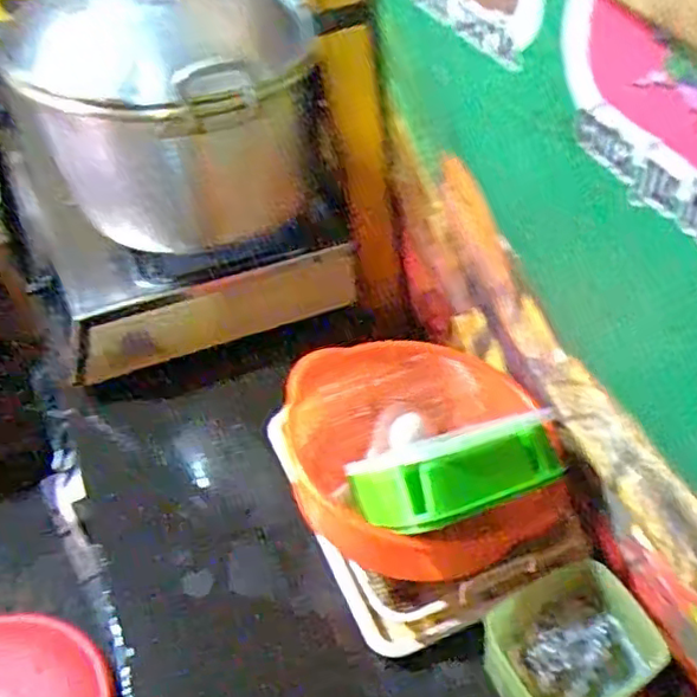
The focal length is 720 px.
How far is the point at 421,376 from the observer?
86.8cm

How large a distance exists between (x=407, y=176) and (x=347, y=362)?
0.718ft

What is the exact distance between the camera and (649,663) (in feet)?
1.84

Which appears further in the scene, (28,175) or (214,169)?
(28,175)

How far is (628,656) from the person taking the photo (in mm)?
568

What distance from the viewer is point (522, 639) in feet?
1.96

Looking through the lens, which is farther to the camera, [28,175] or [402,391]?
[28,175]

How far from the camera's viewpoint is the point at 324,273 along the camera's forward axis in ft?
3.07

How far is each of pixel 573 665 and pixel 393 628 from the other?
0.548ft

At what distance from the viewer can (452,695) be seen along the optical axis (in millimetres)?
636

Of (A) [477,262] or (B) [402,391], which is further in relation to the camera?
(B) [402,391]

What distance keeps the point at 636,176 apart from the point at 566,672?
0.41 metres

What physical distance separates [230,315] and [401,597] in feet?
1.43

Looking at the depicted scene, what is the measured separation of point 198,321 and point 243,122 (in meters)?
0.27

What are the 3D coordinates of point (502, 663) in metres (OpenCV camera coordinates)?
(0.132, 0.270, 0.580)

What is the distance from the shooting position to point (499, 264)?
0.66 metres

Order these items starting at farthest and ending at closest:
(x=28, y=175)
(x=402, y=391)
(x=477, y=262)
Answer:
(x=28, y=175)
(x=402, y=391)
(x=477, y=262)

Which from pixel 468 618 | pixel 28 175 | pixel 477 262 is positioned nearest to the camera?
pixel 468 618

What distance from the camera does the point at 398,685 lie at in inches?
25.80

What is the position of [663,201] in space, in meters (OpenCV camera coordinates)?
(0.174, -0.080, 0.387)

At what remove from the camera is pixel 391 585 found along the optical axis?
647 mm

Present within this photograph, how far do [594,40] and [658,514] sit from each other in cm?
33.2

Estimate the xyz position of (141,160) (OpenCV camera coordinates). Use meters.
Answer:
(-0.202, -0.184, 0.768)
